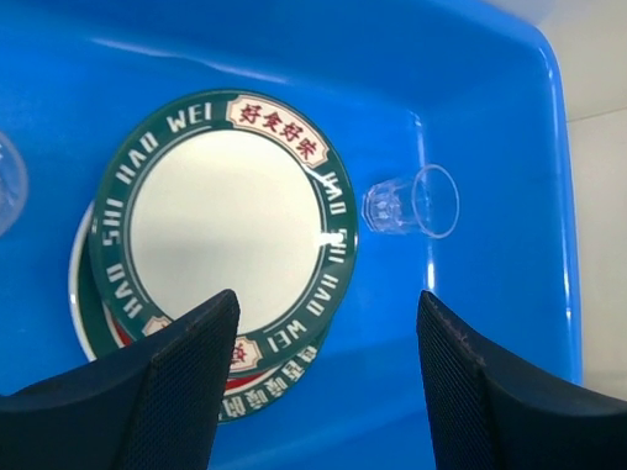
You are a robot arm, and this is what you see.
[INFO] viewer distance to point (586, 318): 711 millimetres
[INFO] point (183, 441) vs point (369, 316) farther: point (369, 316)
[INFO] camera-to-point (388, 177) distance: 480 millimetres
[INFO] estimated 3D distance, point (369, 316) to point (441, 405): 353 millimetres
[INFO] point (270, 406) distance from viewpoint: 382 millimetres
